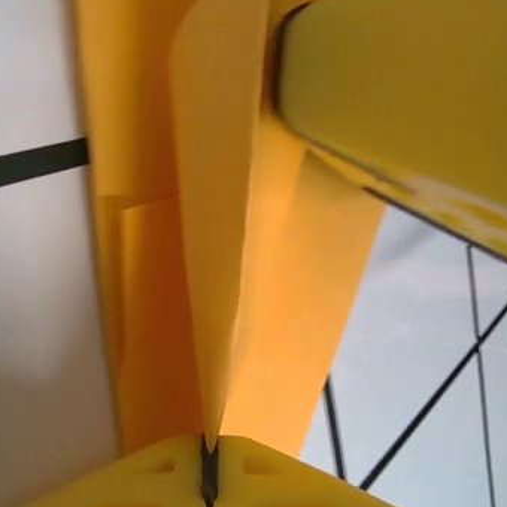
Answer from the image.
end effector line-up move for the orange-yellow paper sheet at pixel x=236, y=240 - Right: 0.003 meters, up: 0.038 meters
